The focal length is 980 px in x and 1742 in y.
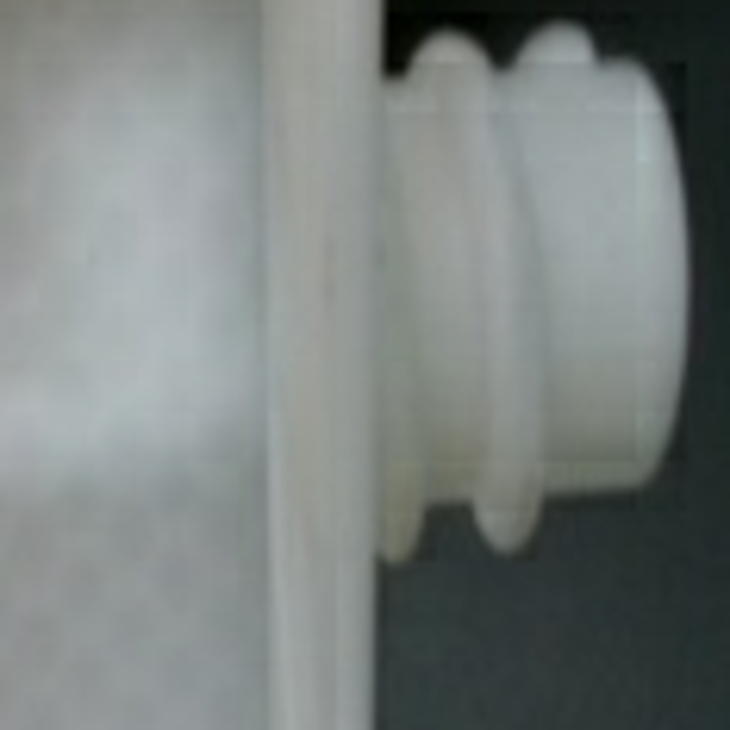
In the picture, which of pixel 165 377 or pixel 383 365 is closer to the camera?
pixel 383 365

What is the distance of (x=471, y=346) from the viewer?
0.08 m

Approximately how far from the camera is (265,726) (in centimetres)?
12.3

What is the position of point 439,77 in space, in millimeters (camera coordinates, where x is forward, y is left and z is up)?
(81, -6, 13)

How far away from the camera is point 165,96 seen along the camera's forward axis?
0.11 meters

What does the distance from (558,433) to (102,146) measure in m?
0.05

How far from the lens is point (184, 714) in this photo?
12.1cm

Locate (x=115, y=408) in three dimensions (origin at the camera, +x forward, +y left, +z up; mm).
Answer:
(112, 29, -3)

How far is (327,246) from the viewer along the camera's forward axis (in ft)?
0.20

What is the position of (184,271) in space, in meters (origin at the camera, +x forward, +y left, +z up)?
(0.111, 0.021, 0.006)

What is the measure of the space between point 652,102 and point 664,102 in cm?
3.7

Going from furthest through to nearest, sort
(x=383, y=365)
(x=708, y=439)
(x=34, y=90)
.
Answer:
(x=708, y=439) → (x=34, y=90) → (x=383, y=365)

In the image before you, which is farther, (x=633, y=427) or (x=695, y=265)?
(x=695, y=265)

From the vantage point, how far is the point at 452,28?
4.43 inches

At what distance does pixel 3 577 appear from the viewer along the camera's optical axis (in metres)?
0.11

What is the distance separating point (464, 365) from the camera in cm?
7.7

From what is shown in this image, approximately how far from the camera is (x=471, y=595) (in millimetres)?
126

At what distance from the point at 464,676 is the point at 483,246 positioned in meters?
0.06

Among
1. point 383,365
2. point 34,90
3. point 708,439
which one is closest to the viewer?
point 383,365
